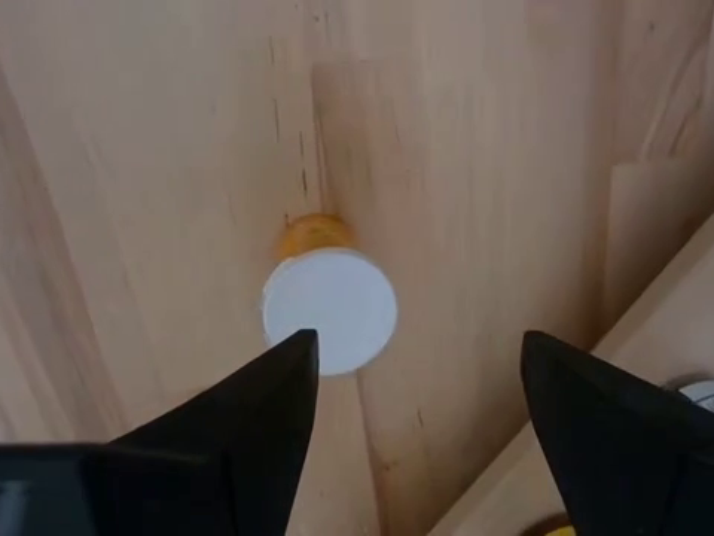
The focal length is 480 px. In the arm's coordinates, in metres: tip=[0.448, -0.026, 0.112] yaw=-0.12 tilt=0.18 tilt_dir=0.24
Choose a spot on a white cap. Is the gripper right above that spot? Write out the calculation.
White cap: pixel (327, 305)
Where the gripper would land: (389, 286)
Offset right in the picture ≈ -0.020 m
Offset up in the picture ≈ -0.005 m
Picture right, in the arm's axes = (cos(yaw), sin(yaw)) = (cos(-0.12), sin(-0.12)) = (0.993, -0.120)
Picture up, in the arm's axes = (-sin(yaw), cos(yaw)) = (0.120, 0.993)
Move = offset right × picture right + offset up × picture up = -0.020 × (0.993, -0.120) + (-0.005) × (0.120, 0.993) = (-0.020, -0.003) m
New position = tip + move = (0.448, -0.026) + (-0.020, -0.003) = (0.428, -0.029) m
Length of the move = √((-0.020)² + (-0.003)²) = 0.02022 m
Lined up (within 0.02 m)? 0.02022 ≥ 0.02, so no
